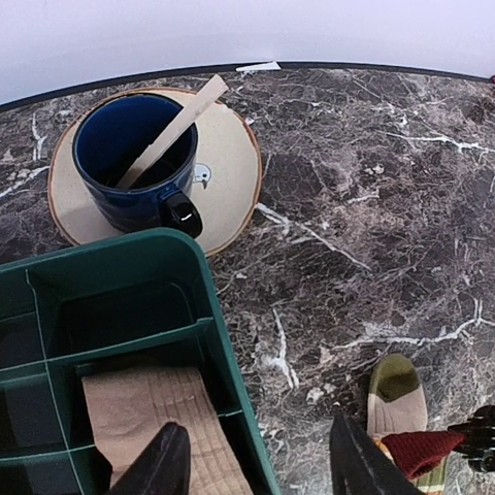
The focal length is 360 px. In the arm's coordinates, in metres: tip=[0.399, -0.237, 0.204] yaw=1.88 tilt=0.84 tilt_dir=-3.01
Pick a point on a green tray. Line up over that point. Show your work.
Green tray: pixel (21, 329)
Going straight down, the gripper lands at: (219, 413)
Error right in the image ~ -0.165 m
Error up in the image ~ 0.052 m
Image right, in the arm's axes = (cos(yaw), sin(yaw)) = (cos(1.88), sin(1.88)) = (-0.304, 0.953)
Image up, in the arm's axes = (-sin(yaw), cos(yaw)) = (-0.953, -0.304)
Move = error right * image right + error up * image up = -0.165 * (-0.304, 0.953) + 0.052 * (-0.953, -0.304) = (0.001, -0.173) m
Target = tip + move = (0.399, -0.237) + (0.001, -0.173) = (0.400, -0.410) m
Length of the move = sqrt(0.001**2 + (-0.173)**2) = 0.173 m
Lined up before moving (within 0.02 m)? 0.173 >= 0.02, so no
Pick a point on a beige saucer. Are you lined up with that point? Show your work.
Beige saucer: pixel (227, 169)
Going straight down, the gripper lands at: (219, 413)
Error right in the image ~ 0.008 m
Error up in the image ~ 0.212 m
Image right, in the arm's axes = (cos(yaw), sin(yaw)) = (cos(1.88), sin(1.88)) = (-0.304, 0.953)
Image up, in the arm's axes = (-sin(yaw), cos(yaw)) = (-0.953, -0.304)
Move = error right * image right + error up * image up = 0.008 * (-0.304, 0.953) + 0.212 * (-0.953, -0.304) = (-0.204, -0.057) m
Target = tip + move = (0.399, -0.237) + (-0.204, -0.057) = (0.195, -0.294) m
Length of the move = sqrt((-0.204)**2 + (-0.057)**2) = 0.212 m
Lined up (within 0.02 m)? 0.212 >= 0.02, so no
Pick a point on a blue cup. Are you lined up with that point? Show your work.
Blue cup: pixel (118, 129)
Going straight down, the gripper lands at: (219, 413)
Error right in the image ~ -0.087 m
Error up in the image ~ 0.203 m
Image right, in the arm's axes = (cos(yaw), sin(yaw)) = (cos(1.88), sin(1.88)) = (-0.304, 0.953)
Image up, in the arm's axes = (-sin(yaw), cos(yaw)) = (-0.953, -0.304)
Move = error right * image right + error up * image up = -0.087 * (-0.304, 0.953) + 0.203 * (-0.953, -0.304) = (-0.167, -0.145) m
Target = tip + move = (0.399, -0.237) + (-0.167, -0.145) = (0.232, -0.382) m
Length of the move = sqrt((-0.167)**2 + (-0.145)**2) = 0.221 m
Lined up (within 0.02 m)? 0.221 >= 0.02, so no
